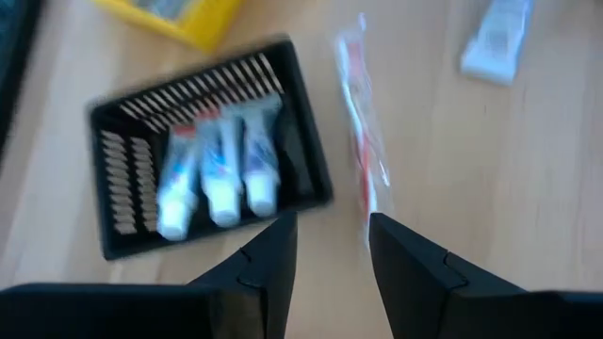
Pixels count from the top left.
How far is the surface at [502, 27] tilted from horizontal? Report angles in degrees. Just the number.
19
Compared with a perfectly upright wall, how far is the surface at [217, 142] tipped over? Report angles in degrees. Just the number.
61
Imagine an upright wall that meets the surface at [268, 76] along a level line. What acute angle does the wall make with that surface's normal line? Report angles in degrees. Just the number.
78
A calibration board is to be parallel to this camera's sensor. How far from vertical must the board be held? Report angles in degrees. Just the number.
76
